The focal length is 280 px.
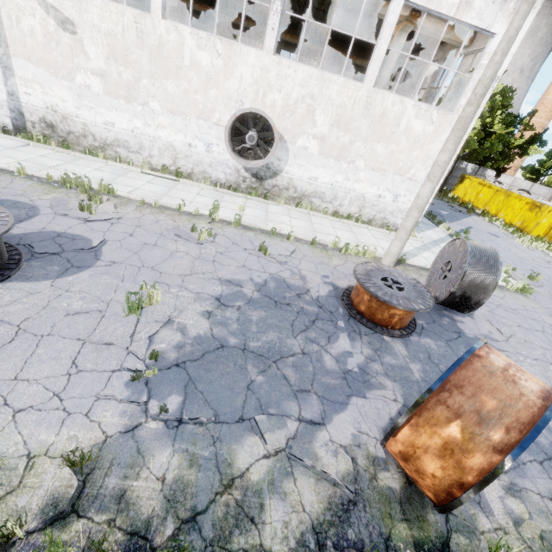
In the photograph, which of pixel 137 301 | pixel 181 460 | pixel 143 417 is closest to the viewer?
pixel 181 460

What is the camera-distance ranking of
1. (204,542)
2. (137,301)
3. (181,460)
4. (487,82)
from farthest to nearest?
(487,82)
(137,301)
(181,460)
(204,542)

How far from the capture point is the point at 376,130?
1179 centimetres

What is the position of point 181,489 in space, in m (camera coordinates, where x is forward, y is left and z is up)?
(3.19, 1.09, -2.47)

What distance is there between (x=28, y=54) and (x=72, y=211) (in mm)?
7884

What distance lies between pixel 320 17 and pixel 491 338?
24974mm

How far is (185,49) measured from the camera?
10.3 m

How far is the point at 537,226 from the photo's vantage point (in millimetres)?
22172

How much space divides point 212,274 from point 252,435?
3.99 metres

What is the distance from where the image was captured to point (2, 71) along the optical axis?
10633 mm

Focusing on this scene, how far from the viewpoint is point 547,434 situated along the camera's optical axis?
5305mm

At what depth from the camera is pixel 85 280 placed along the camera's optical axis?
221 inches

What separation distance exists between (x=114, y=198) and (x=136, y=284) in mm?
4828

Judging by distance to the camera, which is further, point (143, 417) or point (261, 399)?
point (261, 399)

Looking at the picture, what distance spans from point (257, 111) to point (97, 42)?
247 inches

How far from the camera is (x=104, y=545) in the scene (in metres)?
2.68

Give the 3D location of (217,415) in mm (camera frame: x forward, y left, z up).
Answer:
(4012, 846, -2025)

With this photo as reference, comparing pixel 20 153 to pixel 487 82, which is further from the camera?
pixel 20 153

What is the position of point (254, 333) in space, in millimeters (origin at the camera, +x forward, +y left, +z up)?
(5582, 445, -1160)

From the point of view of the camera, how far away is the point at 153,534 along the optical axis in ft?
9.28

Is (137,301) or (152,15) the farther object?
(152,15)

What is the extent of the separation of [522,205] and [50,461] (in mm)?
32038

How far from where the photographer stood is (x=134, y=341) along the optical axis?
4664 mm
